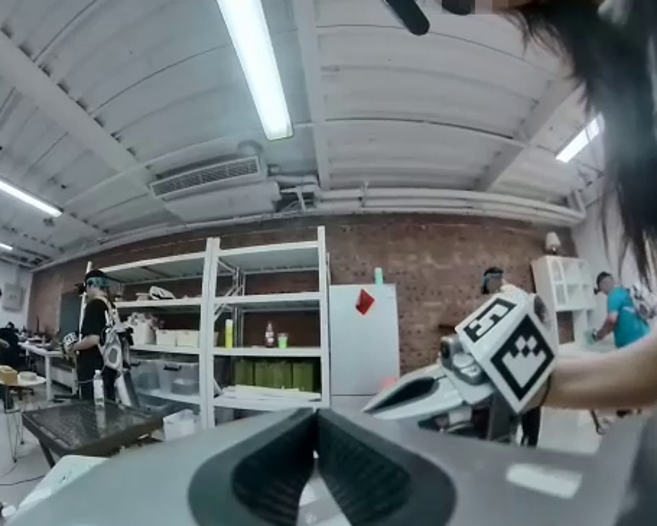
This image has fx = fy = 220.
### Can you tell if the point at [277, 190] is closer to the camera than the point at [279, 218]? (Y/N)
Y.

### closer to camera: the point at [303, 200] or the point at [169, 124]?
The point at [169, 124].

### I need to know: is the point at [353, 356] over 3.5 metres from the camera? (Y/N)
N.

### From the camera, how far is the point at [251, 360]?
Approx. 1.77 metres.

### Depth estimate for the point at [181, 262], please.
Approx. 1.93 metres.

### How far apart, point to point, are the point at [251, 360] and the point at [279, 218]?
Approx. 1.69 metres.

